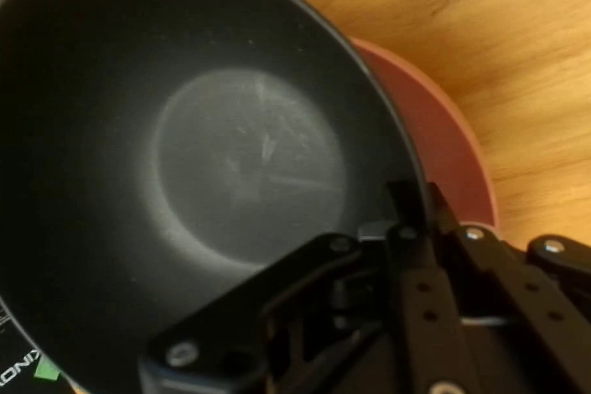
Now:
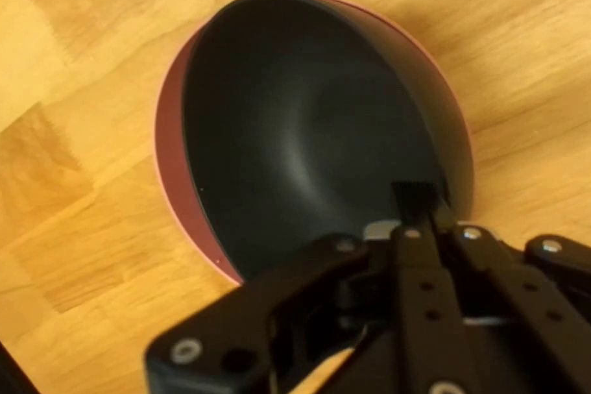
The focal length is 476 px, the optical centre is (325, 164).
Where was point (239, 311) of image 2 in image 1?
on the gripper
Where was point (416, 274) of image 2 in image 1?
on the gripper
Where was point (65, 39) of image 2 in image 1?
hidden
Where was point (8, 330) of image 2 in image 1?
hidden
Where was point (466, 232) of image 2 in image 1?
on the gripper
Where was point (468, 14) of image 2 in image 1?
[511, 49]
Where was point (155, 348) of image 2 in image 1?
on the gripper
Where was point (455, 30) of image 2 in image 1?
[495, 66]
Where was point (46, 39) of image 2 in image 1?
hidden
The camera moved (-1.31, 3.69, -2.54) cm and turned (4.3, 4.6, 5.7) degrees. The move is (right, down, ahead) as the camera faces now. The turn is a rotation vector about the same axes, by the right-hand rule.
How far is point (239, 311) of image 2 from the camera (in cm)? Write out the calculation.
Same point in image 1: it moves with the camera, so can't triangulate
Depth by eye ~ 9.6 cm
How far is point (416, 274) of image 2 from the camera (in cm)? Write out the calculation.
Same point in image 1: it moves with the camera, so can't triangulate
Depth by eye ~ 10.1 cm
